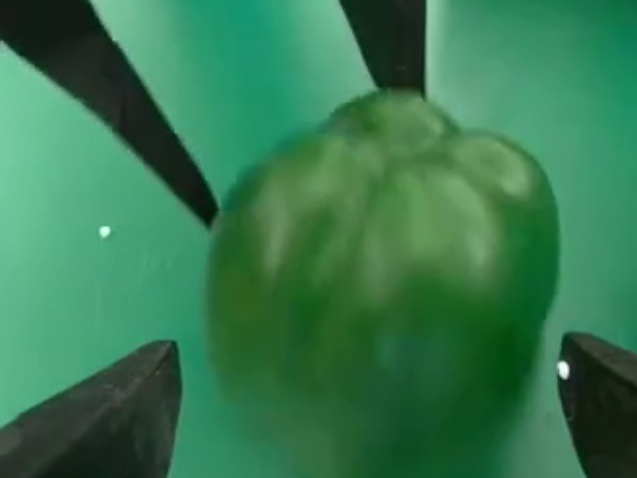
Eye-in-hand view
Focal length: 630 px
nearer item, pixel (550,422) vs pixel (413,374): pixel (413,374)
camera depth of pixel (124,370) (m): 0.09
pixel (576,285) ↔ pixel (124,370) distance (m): 0.14
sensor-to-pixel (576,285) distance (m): 0.19
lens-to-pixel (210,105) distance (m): 0.26
